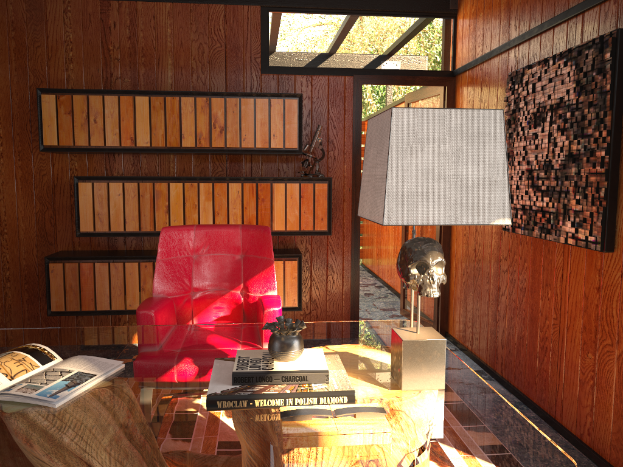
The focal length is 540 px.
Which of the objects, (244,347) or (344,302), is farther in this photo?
(344,302)

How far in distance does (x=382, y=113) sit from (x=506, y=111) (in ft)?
6.17

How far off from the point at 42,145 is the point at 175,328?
2004 millimetres

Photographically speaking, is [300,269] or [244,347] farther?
[300,269]

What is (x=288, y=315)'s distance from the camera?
13.0 ft

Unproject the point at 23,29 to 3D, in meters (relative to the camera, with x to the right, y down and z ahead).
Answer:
(-1.91, -1.35, 3.57)

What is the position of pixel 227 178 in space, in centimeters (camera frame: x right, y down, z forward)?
(-55, -36, 352)

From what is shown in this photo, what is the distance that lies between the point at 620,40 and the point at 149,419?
83.5 inches

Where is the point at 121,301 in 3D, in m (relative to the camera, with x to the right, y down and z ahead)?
(-1.23, 0.44, 3.51)

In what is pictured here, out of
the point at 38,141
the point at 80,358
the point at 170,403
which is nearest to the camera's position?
the point at 170,403

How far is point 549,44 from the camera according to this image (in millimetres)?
2655

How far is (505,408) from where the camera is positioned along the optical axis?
4.38 feet

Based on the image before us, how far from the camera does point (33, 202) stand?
3689mm

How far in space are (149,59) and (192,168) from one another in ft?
2.57

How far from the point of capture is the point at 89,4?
3.60 m

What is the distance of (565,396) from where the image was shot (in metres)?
2.53

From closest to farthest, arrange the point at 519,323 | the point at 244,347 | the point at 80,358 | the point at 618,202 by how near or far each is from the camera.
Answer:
the point at 80,358
the point at 244,347
the point at 618,202
the point at 519,323

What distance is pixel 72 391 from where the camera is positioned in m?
1.40

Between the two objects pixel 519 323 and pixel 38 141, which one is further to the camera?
pixel 38 141

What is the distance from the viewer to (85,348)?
1793 millimetres

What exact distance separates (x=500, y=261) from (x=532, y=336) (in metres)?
0.52

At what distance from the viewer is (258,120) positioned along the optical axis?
3.48 metres

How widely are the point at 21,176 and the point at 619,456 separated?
3.76 metres
